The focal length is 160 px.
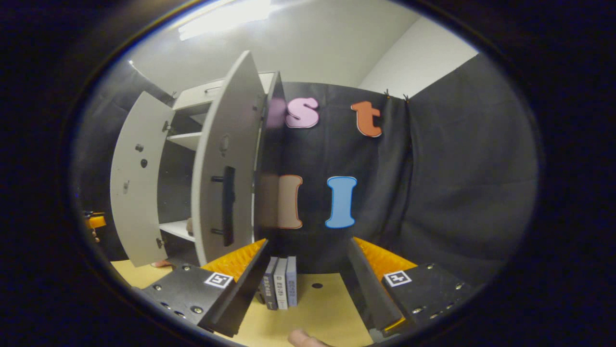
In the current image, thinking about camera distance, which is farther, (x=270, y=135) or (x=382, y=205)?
(x=382, y=205)

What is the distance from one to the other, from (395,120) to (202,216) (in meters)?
1.051

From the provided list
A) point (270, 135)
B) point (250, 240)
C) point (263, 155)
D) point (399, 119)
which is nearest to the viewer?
point (250, 240)

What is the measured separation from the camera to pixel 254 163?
1.428 ft

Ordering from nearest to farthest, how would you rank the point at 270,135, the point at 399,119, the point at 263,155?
the point at 263,155, the point at 270,135, the point at 399,119

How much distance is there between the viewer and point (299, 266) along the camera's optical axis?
2.432 ft

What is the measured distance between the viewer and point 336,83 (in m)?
1.837

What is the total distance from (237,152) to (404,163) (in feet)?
2.801

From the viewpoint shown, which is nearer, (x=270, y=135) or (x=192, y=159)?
(x=270, y=135)

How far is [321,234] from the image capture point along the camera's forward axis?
2.499 ft

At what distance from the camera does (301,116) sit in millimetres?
798

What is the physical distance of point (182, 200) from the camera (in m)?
0.601

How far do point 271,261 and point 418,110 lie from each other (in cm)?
123.2

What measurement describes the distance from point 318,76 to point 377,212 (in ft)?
6.796

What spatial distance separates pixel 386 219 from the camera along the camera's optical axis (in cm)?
75.4

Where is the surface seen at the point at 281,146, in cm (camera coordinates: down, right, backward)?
(-17.6, -13.7, -74.2)

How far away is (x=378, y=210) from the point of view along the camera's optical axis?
0.755 m

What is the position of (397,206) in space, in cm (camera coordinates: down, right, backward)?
(18.6, 50.8, -76.3)

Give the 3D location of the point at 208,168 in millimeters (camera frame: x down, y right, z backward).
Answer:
(-16, -156, -203)

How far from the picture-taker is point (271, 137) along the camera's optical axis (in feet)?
1.780

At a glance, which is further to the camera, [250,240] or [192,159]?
[192,159]

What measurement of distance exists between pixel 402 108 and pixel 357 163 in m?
0.591

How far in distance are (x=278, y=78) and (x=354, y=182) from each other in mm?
678
